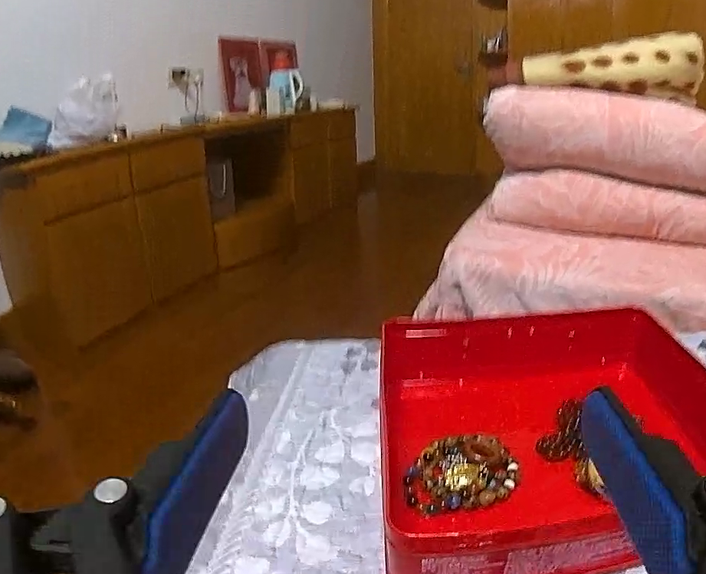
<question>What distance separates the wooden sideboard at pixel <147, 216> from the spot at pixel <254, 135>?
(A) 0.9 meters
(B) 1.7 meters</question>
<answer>(A)</answer>
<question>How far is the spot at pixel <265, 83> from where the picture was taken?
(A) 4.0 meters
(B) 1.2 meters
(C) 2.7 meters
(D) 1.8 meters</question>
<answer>(C)</answer>
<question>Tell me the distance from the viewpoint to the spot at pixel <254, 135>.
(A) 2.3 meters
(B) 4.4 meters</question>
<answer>(A)</answer>
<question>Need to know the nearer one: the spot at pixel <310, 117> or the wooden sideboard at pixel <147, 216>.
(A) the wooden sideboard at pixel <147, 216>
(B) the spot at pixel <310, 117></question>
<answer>(A)</answer>
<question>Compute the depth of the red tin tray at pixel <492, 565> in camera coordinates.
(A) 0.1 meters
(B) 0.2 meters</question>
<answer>(B)</answer>
